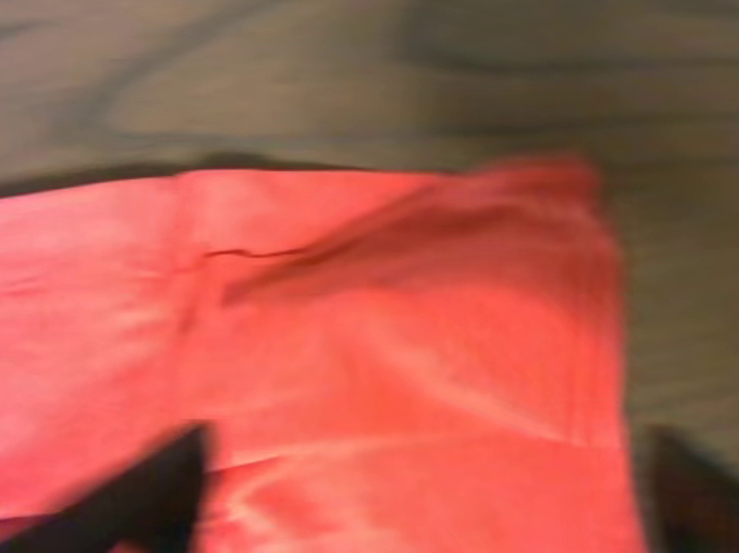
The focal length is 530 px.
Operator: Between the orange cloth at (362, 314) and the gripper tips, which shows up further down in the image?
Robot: the gripper tips
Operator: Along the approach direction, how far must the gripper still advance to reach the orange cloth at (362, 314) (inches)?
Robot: 4.0
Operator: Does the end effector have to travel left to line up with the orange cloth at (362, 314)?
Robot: yes
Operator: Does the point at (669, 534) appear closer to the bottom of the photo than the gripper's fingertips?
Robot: yes
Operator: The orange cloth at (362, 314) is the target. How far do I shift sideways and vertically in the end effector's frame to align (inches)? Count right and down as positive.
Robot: (-1.0, 1.0)
